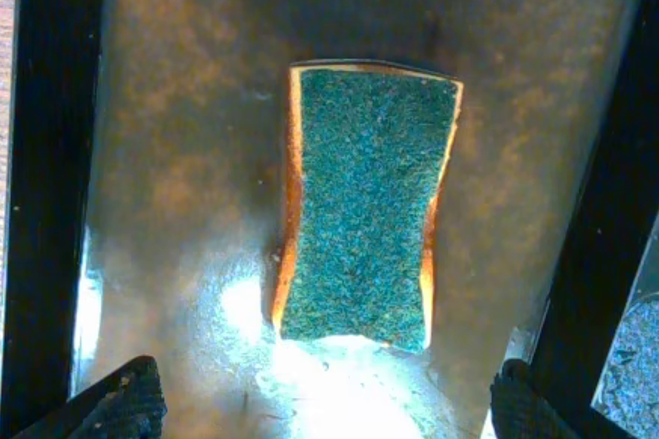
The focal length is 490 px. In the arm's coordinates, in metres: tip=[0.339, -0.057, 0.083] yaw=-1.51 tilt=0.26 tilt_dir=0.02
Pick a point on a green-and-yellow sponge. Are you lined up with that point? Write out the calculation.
Green-and-yellow sponge: at (361, 202)
Going straight down, the gripper lands at: (323, 280)
Offset right in the picture: about 0.012 m
Offset up in the picture: about 0.024 m
Picture right, in the arm's axes = (cos(yaw), sin(yaw)) = (cos(-1.51), sin(-1.51)) = (0.061, -0.998)
Picture up, in the arm's axes = (-sin(yaw), cos(yaw)) = (0.998, 0.061)
Move = offset right * picture right + offset up * picture up = 0.012 * (0.061, -0.998) + 0.024 * (0.998, 0.061) = (0.025, -0.011) m
Target = tip + move = (0.339, -0.057) + (0.025, -0.011) = (0.364, -0.068) m
Distance to move = sqrt(0.025^2 + (-0.011)^2) = 0.027 m
Lined up (within 0.02 m)? 0.027 >= 0.02, so no
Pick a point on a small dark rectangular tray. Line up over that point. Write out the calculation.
Small dark rectangular tray: at (175, 165)
Going straight down, the gripper lands at: (323, 280)
Offset right in the picture: about -0.053 m
Offset up in the picture: about 0.032 m
Picture right, in the arm's axes = (cos(yaw), sin(yaw)) = (cos(-1.51), sin(-1.51)) = (0.061, -0.998)
Picture up, in the arm's axes = (-sin(yaw), cos(yaw)) = (0.998, 0.061)
Move = offset right * picture right + offset up * picture up = -0.053 * (0.061, -0.998) + 0.032 * (0.998, 0.061) = (0.029, 0.055) m
Target = tip + move = (0.339, -0.057) + (0.029, 0.055) = (0.368, -0.002) m
Distance to move = sqrt(0.029^2 + 0.055^2) = 0.062 m
Already lined up (within 0.02 m)? 0.062 >= 0.02, so no
